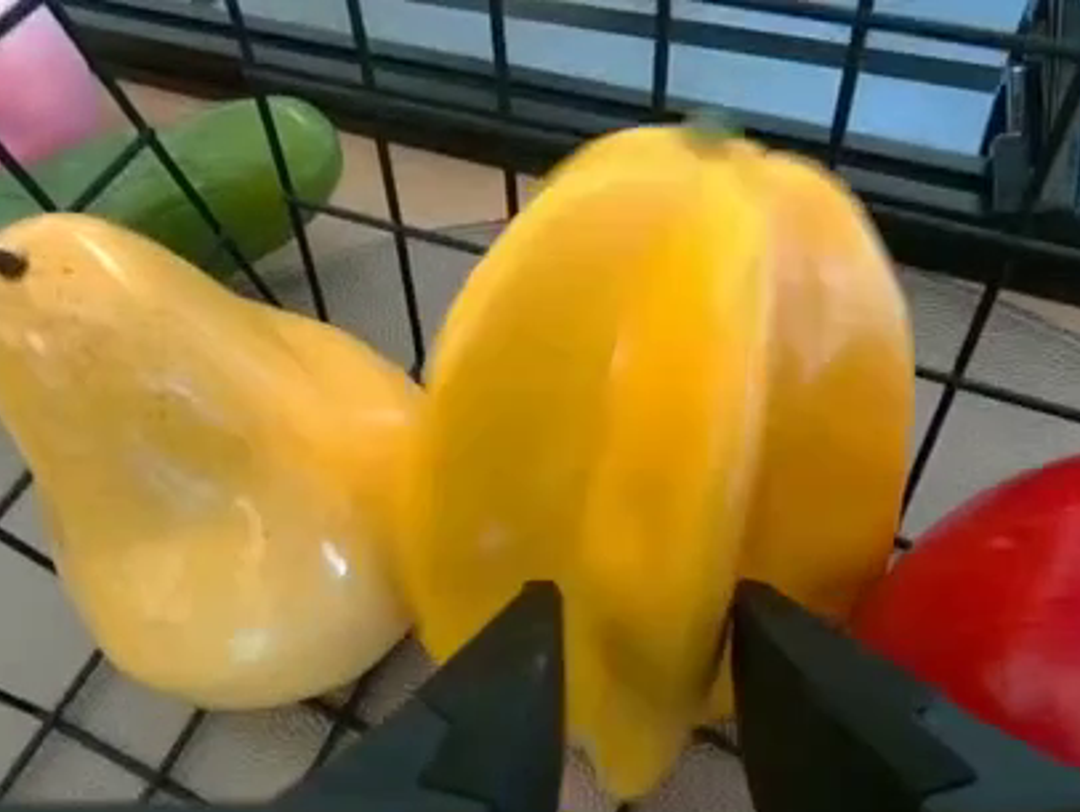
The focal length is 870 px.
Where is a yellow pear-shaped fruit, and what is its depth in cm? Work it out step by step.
Location: (211, 421)
Edge pixels: (44, 508), (392, 367)
Size in pixels = √((392 − 44)² + (508 − 367)²) = 375 px
True size ≈ 6.1 cm
Distance = focal length × true size / size in pixels = 870 × 6.1 / 375 = 14.2 cm
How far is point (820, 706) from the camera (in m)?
0.077
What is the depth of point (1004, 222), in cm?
19.8
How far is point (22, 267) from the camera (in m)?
0.119
